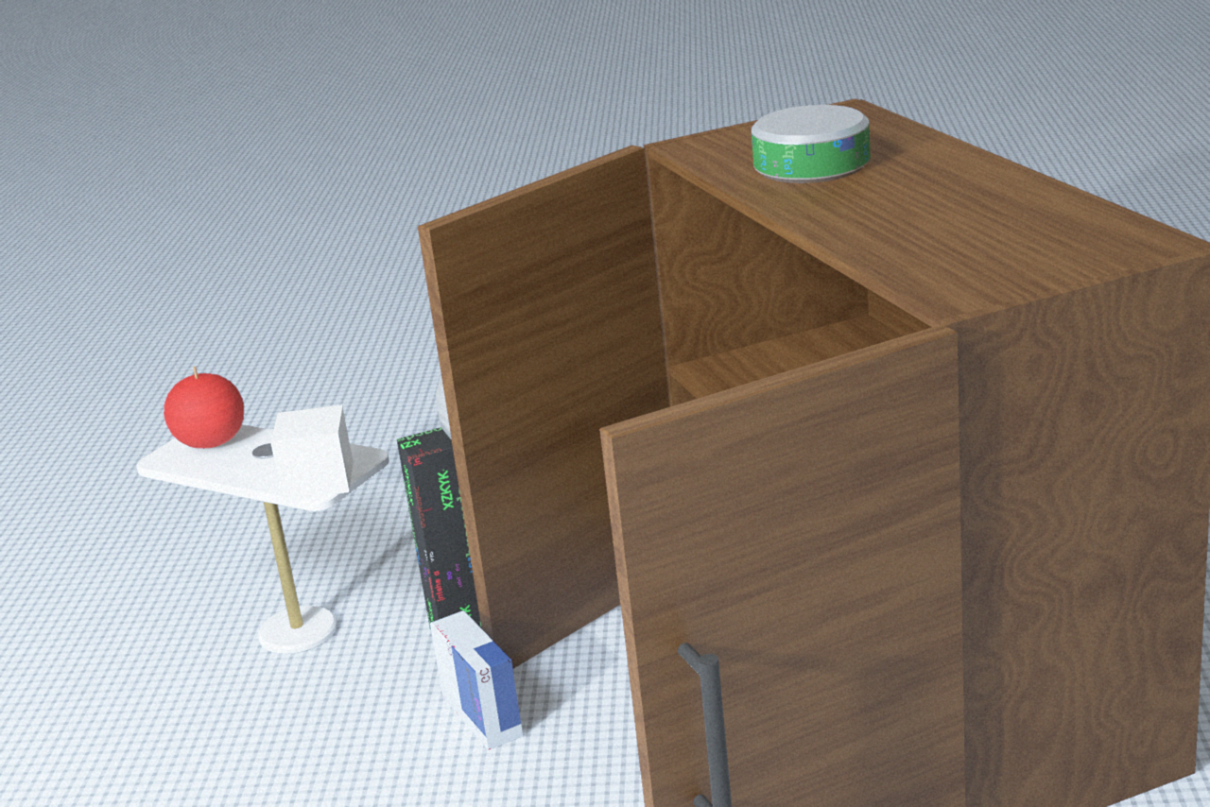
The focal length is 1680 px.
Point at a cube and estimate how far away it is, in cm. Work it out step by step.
Position in the image: (312, 452)
Edges: (306, 409), (317, 495)
Span in pixels = √((317 - 306)² + (495 - 409)²) = 87 px
Actual span ≈ 6.9 cm
Depth = focal length · actual span / span in pixels = 1680 · 6.9 / 87 = 133.2 cm
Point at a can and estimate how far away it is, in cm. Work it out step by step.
Position in the image: (811, 144)
Edges: (753, 146), (869, 141)
Span in pixels = √((869 - 753)² + (146 - 141)²) = 116 px
Actual span ≈ 8.3 cm
Depth = focal length · actual span / span in pixels = 1680 · 8.3 / 116 = 120.2 cm
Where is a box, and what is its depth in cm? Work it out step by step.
Position in the image: (438, 524)
Edges: (413, 536), (465, 527)
Span in pixels = √((465 - 413)² + (536 - 527)²) = 53 px
Actual span ≈ 4.4 cm
Depth = focal length · actual span / span in pixels = 1680 · 4.4 / 53 = 139.5 cm
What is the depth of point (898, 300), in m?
0.998
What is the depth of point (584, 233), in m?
1.303
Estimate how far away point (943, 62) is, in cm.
293.5
